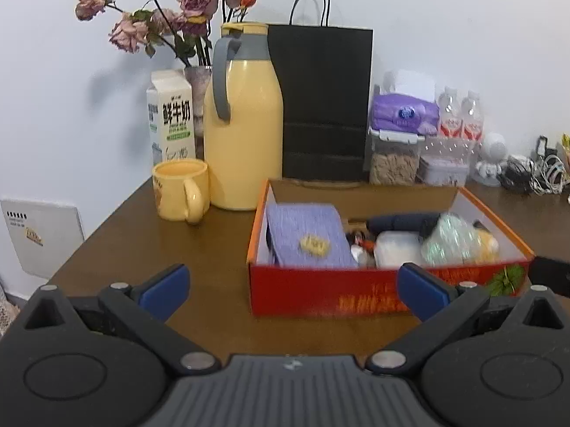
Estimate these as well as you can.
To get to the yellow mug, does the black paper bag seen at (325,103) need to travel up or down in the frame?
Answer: down
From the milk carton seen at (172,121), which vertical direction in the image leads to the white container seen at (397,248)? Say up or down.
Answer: down
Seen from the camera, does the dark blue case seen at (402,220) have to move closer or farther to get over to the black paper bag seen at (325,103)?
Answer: farther
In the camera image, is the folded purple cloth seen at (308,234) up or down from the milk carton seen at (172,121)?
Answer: down
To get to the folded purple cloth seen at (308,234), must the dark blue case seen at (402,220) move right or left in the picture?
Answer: left
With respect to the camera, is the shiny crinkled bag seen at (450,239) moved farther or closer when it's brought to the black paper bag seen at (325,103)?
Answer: farther
